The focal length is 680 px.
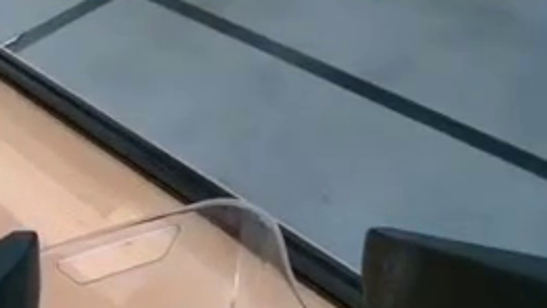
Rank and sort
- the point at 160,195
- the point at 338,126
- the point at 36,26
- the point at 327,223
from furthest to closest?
the point at 36,26, the point at 338,126, the point at 327,223, the point at 160,195

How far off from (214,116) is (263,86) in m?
0.203

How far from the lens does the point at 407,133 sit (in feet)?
6.512

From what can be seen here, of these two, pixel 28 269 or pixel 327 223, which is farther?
pixel 327 223

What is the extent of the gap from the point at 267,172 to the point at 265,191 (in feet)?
0.231

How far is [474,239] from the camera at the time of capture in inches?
67.39

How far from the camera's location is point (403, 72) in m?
2.198

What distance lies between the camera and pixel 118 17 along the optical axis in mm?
2312

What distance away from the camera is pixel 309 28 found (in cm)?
234.5

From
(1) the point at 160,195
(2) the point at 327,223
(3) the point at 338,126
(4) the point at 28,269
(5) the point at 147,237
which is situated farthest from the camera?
(3) the point at 338,126

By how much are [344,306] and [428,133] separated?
5.136 ft

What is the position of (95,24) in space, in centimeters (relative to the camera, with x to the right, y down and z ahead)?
(-61.2, -44.7, 226.9)

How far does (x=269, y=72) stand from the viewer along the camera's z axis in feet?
7.040

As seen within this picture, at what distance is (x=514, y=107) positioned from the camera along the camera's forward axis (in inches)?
82.86

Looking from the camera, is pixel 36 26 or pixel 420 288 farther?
pixel 36 26

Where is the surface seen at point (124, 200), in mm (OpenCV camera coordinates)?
(-119, 37, 534)

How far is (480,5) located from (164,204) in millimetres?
2218

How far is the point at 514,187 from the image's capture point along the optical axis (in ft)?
6.097

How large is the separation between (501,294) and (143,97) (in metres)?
1.972

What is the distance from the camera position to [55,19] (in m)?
2.276

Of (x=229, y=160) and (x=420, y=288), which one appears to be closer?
(x=420, y=288)

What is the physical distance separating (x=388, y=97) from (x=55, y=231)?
1.678 meters

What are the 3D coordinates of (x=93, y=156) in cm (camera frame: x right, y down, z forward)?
(-15.4, 0.2, 56.6)
